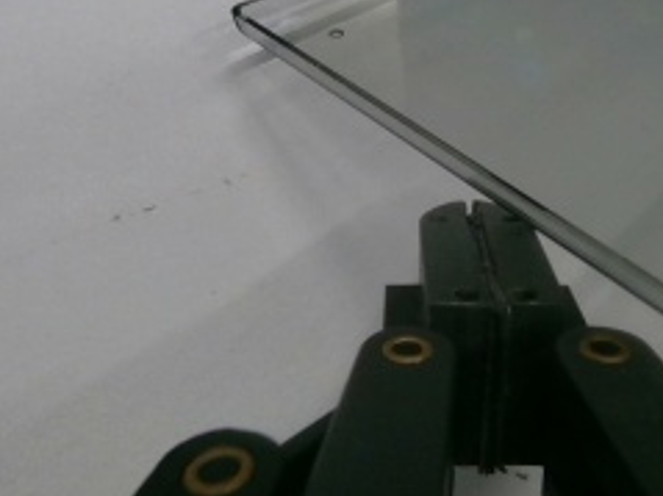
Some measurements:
The nearer to the camera, of point column 48, row 192 and point column 547, row 67, is point column 48, row 192.
A straight line from point column 48, row 192 to point column 520, row 48 would be 11.3 centimetres long.
Point column 547, row 67 and point column 353, row 98 sit about 5.3 centimetres from each other.
The scene depth at point column 506, row 170 is 12.9 centimetres.
Given point column 520, row 48 and point column 76, row 200, the farther one from the lens is point column 520, row 48.
In the real scene, point column 195, row 386 and point column 76, row 200 are separated by 4.3 centimetres, point to point.
Of the two, point column 353, row 98 and point column 195, row 386, the one nearest the camera is point column 195, row 386.
